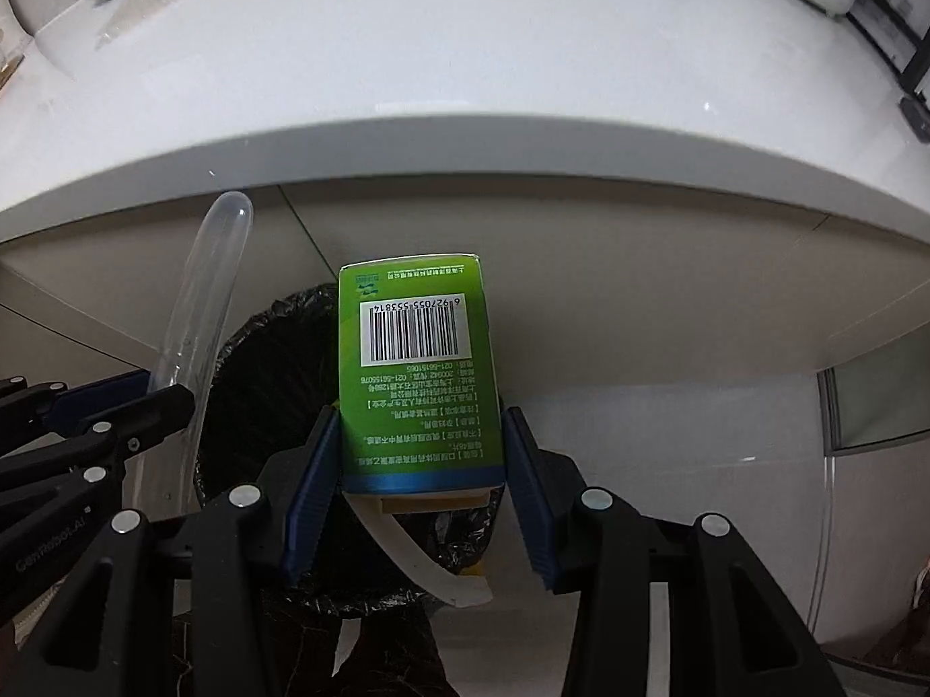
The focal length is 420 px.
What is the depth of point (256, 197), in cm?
23.5
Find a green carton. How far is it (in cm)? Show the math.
Position in the image: (418, 376)
Edge pixels: (339, 381), (494, 369)
Size in pixels = sqrt((494 - 339)**2 + (381 - 369)**2) = 155 px
Real size ~ 4.6 cm
Depth = focal length * real size / size in pixels = 420 * 4.6 / 155 = 12.5 cm
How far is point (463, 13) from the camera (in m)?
0.18
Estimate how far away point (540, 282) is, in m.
0.33
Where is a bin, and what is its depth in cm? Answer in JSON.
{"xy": [260, 376], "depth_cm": 38.6}
